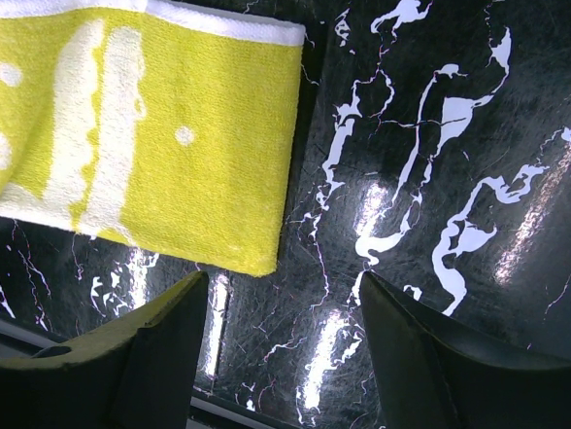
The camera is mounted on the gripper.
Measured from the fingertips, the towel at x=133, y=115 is 4in away.
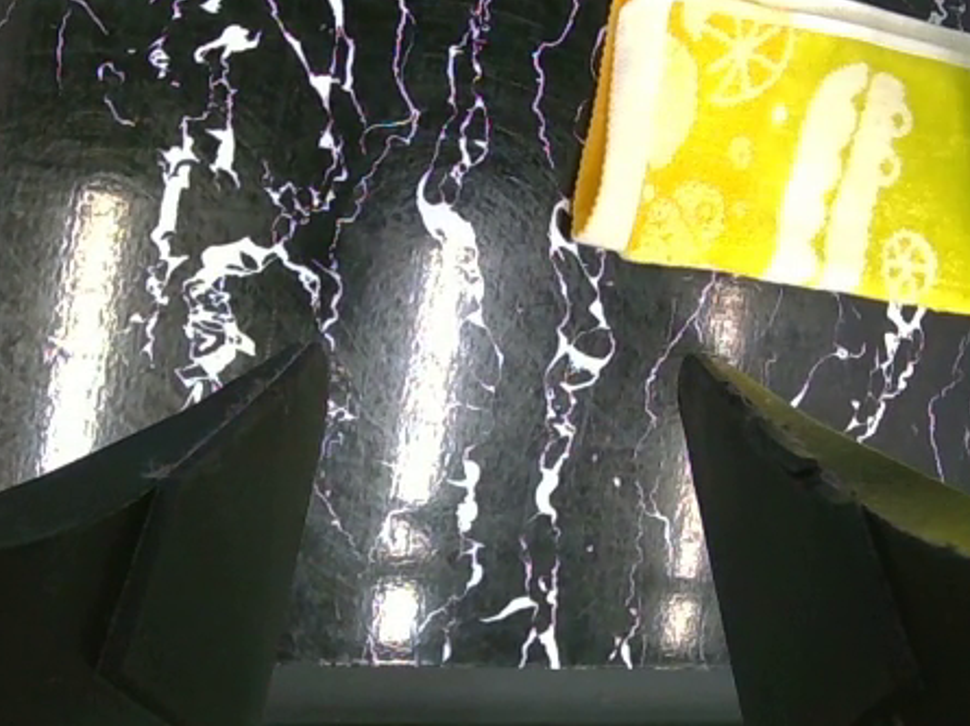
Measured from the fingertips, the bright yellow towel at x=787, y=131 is 10in away.
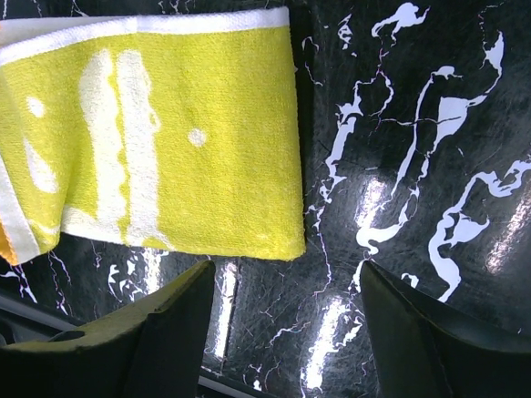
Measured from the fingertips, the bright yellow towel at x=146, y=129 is 4in away.
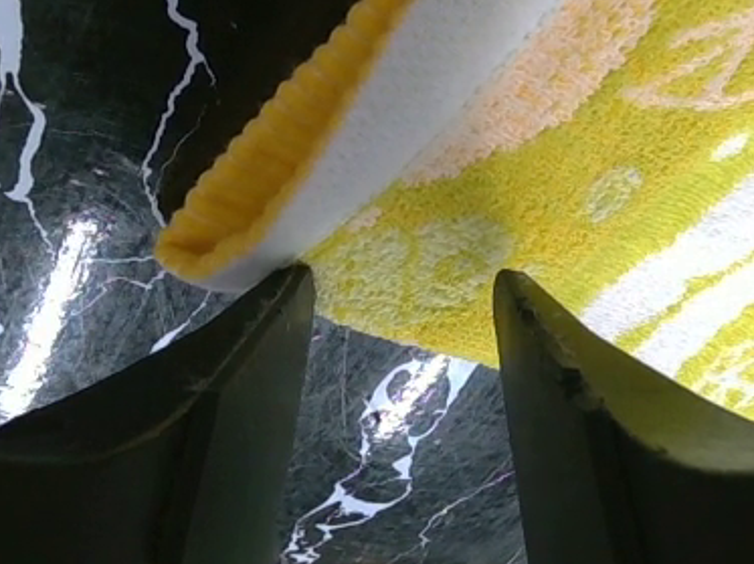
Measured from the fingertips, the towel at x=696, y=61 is 3in away.
